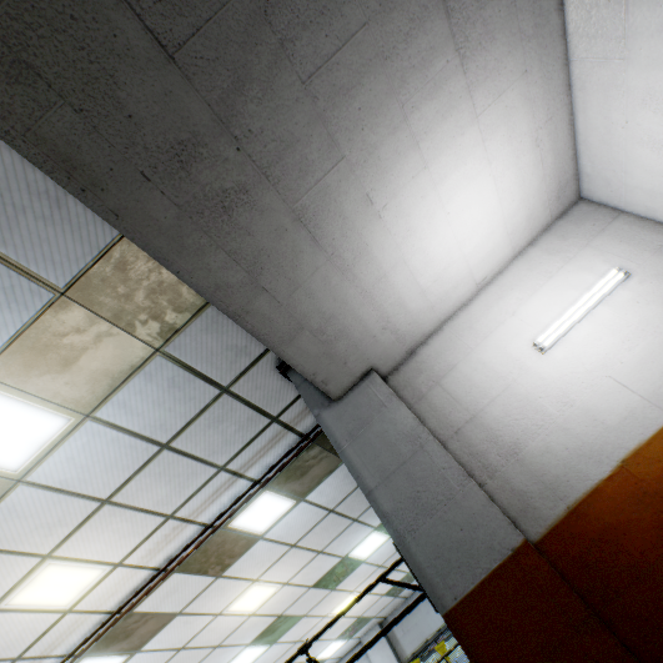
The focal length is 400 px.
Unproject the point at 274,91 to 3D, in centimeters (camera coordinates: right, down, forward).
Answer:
(-30, -124, 210)

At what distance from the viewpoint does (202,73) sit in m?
1.92

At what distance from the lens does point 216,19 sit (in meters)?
1.84

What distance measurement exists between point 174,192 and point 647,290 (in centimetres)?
340

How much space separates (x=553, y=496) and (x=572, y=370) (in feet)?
3.12

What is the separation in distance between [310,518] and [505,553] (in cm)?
475

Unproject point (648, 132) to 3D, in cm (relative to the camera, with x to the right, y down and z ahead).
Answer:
(222, -139, 277)

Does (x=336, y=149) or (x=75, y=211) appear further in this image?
(x=75, y=211)

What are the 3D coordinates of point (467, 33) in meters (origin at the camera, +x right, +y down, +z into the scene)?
(0.82, -1.79, 2.41)

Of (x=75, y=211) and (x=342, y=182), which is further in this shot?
(x=75, y=211)

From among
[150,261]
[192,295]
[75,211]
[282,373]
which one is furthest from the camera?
[282,373]

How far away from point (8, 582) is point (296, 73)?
566cm

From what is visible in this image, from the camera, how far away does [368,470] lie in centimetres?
316

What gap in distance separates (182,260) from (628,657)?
10.2ft

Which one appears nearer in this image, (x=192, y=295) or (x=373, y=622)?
(x=192, y=295)

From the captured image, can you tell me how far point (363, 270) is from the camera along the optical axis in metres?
3.01

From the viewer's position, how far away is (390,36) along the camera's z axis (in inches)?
87.4

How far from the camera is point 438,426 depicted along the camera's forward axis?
3.32 metres

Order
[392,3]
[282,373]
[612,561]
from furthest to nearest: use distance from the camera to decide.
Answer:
[282,373] → [612,561] → [392,3]

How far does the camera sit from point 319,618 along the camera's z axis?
921 centimetres

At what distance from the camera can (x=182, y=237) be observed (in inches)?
89.5

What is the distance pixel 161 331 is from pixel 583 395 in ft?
11.4

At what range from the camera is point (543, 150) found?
3.22 m
